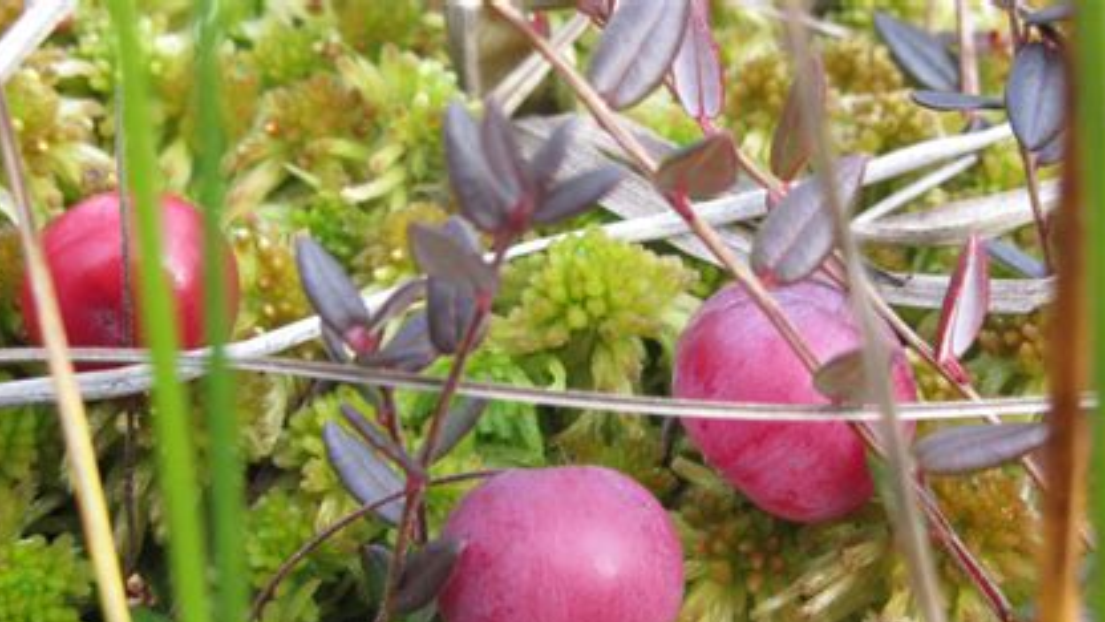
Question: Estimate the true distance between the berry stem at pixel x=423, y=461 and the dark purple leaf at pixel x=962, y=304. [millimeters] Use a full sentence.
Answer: The direct distance between the berry stem at pixel x=423, y=461 and the dark purple leaf at pixel x=962, y=304 works out to 32 mm.

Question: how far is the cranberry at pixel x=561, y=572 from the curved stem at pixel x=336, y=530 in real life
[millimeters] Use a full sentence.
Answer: The 3D distance between the curved stem at pixel x=336, y=530 and the cranberry at pixel x=561, y=572 comes to 12 mm.

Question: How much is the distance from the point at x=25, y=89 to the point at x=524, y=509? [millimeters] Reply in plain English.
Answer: Straight-line distance, the point at x=25, y=89 to the point at x=524, y=509: 53 mm.

